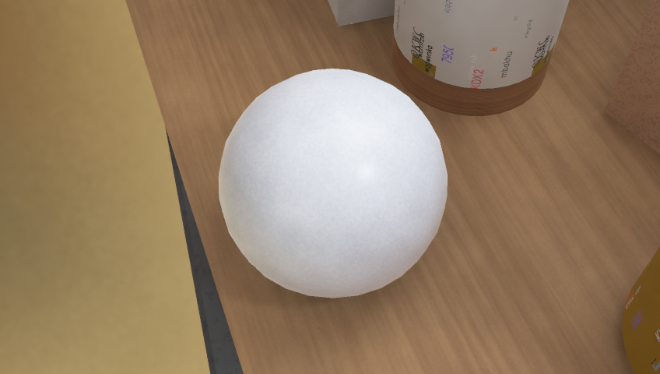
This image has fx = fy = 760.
Pick the nearer of the ball at (332,183) and point (436,61).
That's the ball at (332,183).
By how much does the camera's distance to point (23,232) exceed its distance to point (405,24)?
That's about 0.96 m.
Looking at this photo, is point (103,300) or point (240,153) farther from where the picture was taken?
It's point (103,300).
how far point (23,232) from the ball at (332,183)
Around 1.16 m.
Looking at this photo, what's the depth of point (358,11)?
0.30 m or so.
